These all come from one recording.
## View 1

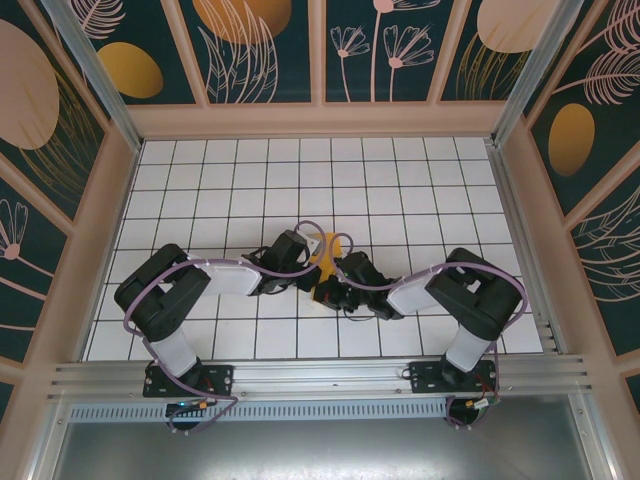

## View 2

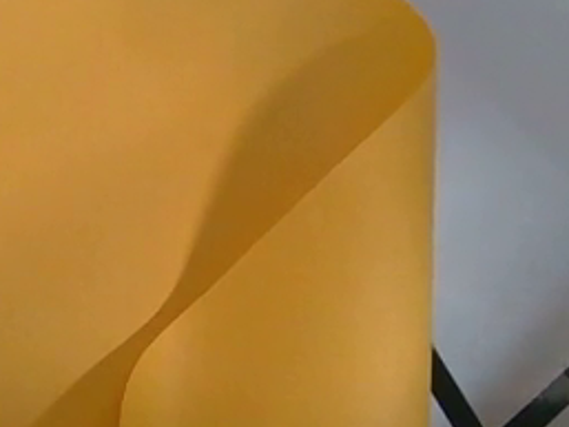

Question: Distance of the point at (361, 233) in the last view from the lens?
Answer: Around 11.0 cm.

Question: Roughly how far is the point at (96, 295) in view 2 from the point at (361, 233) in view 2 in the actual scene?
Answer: Around 3.4 cm.

